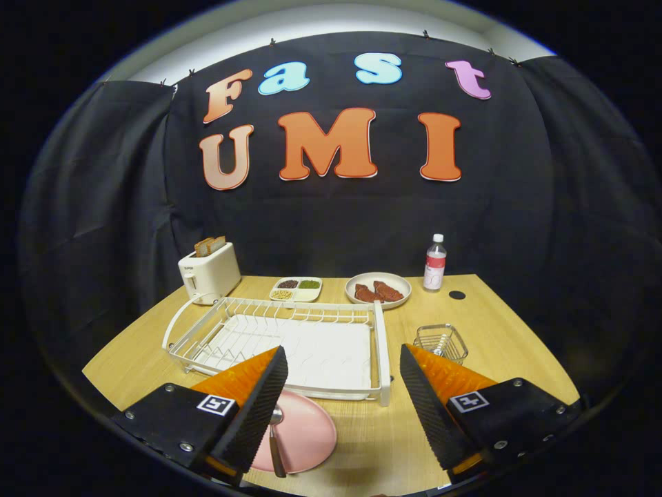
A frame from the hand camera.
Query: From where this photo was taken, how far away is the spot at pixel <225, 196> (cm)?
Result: about 79.7 cm
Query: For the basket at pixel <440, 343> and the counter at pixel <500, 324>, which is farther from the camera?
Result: the counter
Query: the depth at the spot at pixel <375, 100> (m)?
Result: about 0.616 m
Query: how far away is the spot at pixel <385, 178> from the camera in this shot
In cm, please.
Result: about 70.1 cm
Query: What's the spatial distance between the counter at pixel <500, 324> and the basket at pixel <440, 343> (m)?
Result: about 0.213 m
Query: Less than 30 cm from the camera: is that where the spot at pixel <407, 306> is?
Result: no
